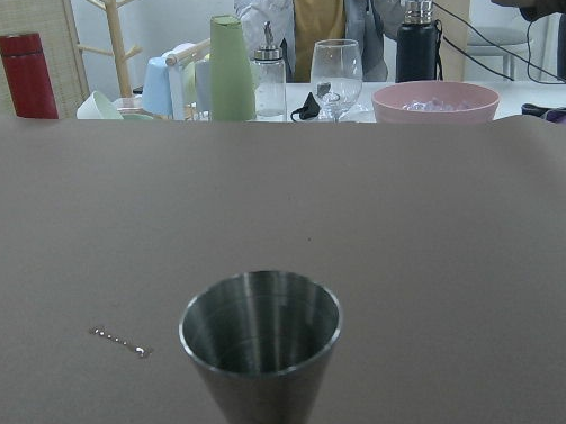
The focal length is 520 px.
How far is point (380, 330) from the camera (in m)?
0.322
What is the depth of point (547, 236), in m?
0.409
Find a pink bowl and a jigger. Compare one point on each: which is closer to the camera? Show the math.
Pink bowl: pixel (459, 92), depth ≈ 89.4 cm
Jigger: pixel (259, 334), depth ≈ 17.6 cm
Comparison: 17.6 < 89.4
Closer to the camera: jigger
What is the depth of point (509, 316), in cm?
32.6
